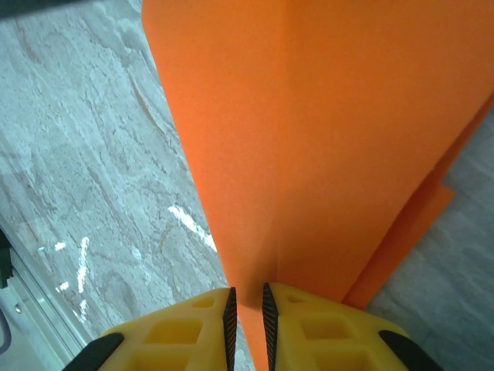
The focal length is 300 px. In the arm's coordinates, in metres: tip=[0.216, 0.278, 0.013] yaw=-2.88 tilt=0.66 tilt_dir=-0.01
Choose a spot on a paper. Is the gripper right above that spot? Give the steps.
Paper: pixel (324, 139)
Going straight down, the gripper lands at: (256, 295)
Gap right in the picture ≈ 0.020 m
Gap up in the picture ≈ 0.051 m
Picture right, in the arm's axes = (cos(yaw), sin(yaw)) = (cos(-2.88), sin(-2.88)) = (-0.966, -0.259)
Picture up, in the arm's axes = (-sin(yaw), cos(yaw)) = (0.259, -0.966)
Move = gap right × picture right + gap up × picture up = 0.020 × (-0.966, -0.259) + 0.051 × (0.259, -0.966) = (-0.006, -0.054) m
New position = tip + move = (0.216, 0.278) + (-0.006, -0.054) = (0.210, 0.224) m
Length of the move = √((-0.006)² + (-0.054)²) = 0.054 m
Lined up (within 0.02 m)? 0.054 ≥ 0.02, so no
